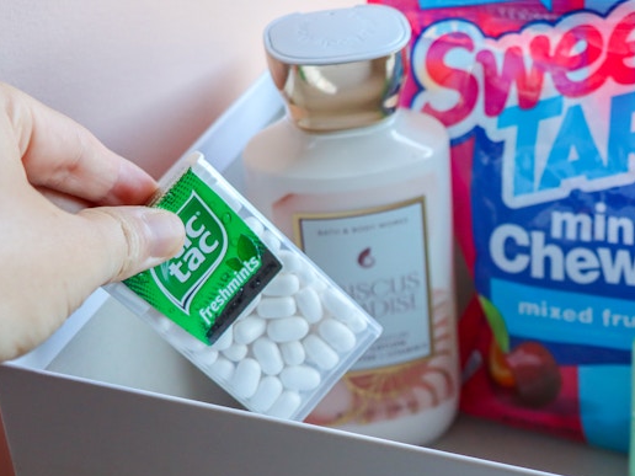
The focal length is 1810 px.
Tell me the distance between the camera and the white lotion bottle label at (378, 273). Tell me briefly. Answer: 26.4 inches from the camera.
